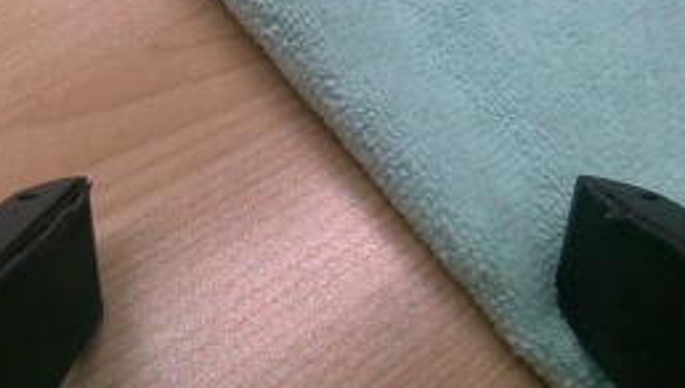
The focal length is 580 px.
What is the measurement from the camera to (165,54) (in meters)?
0.121

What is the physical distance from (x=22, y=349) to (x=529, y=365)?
76mm

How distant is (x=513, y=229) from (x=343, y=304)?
0.102 feet

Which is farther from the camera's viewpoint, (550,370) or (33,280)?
(550,370)

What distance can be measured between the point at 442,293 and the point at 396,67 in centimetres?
4.2

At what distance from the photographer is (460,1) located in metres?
0.121

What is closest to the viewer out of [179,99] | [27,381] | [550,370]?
[27,381]

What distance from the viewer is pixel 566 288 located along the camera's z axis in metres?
0.092

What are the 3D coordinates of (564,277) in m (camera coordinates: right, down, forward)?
(0.035, 0.013, 0.093)

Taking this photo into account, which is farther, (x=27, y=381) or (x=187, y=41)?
(x=187, y=41)

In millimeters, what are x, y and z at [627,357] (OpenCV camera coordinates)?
(39, 22, 81)

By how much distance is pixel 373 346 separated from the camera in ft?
0.322

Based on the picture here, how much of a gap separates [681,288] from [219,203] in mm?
73

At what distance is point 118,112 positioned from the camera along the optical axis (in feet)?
0.372

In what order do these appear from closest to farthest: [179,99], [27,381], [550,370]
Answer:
[27,381], [550,370], [179,99]

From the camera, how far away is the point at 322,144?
112 millimetres

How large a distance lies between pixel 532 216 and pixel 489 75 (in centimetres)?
2.9

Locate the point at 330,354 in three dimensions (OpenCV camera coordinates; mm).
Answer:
(-2, 27, 97)

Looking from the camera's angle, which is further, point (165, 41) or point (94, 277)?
point (165, 41)

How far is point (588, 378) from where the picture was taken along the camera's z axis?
0.088 metres

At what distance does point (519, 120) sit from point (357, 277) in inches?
1.61

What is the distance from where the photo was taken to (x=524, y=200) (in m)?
0.101

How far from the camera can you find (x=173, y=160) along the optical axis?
110 millimetres
